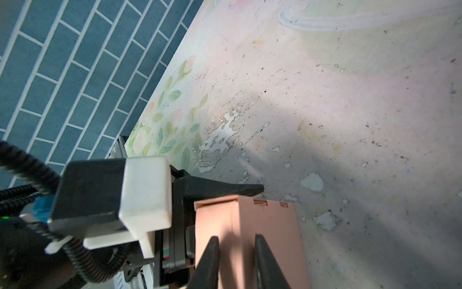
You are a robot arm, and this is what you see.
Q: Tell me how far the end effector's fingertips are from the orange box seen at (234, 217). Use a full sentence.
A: The gap from the gripper tips to the orange box seen at (234, 217) is around 15 mm.
